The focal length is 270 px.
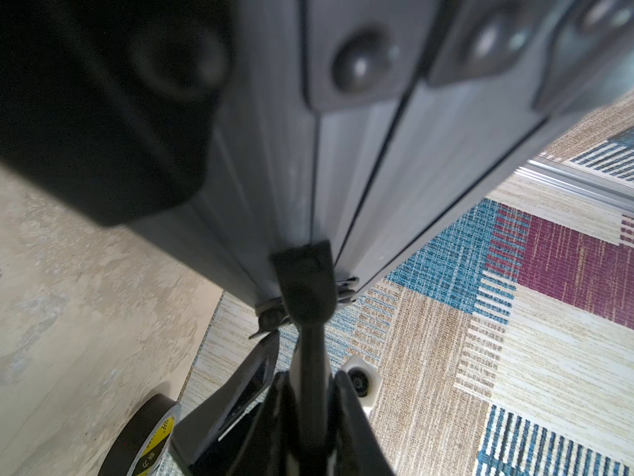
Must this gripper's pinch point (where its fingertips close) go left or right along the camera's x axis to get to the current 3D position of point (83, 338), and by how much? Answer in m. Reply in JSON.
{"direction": "left", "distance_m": 0.186}

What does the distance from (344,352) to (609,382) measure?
44.0 centimetres

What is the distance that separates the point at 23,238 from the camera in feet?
0.477

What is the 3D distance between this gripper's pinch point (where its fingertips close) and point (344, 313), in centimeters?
41.7

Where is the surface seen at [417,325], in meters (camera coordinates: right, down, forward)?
(0.181, 0.147, 0.490)

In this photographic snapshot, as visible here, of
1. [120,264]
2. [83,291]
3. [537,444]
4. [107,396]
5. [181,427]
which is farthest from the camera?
[537,444]

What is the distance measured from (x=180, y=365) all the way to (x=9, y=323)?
299mm

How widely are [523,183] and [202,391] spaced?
714mm

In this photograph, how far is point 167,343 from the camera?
1.130ft

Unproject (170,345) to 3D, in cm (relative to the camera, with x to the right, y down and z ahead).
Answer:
(-19.8, 13.6, 35.9)

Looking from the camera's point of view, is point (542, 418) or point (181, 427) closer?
point (181, 427)

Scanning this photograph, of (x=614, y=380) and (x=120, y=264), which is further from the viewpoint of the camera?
(x=614, y=380)

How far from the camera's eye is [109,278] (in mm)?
215

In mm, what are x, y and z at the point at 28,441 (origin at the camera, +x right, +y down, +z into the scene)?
(-215, 142, 197)

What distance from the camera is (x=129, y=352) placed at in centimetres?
27.6

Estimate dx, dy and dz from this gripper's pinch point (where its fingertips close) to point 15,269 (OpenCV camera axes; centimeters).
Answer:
(-16.9, -3.1, 5.0)

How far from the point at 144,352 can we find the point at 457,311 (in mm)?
487

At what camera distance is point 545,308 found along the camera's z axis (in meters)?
0.480

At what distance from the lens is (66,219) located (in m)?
0.164

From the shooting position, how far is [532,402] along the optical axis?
457 millimetres

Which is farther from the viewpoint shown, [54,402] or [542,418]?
[542,418]

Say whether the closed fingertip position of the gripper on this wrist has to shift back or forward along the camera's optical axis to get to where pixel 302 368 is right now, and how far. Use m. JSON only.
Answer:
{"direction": "back", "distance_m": 0.018}

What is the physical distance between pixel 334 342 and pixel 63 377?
37.4 centimetres

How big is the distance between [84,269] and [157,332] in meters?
0.151

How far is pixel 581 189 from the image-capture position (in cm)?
51.3

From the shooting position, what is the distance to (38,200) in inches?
5.72

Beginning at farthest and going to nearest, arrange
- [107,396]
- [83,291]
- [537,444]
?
[537,444], [107,396], [83,291]
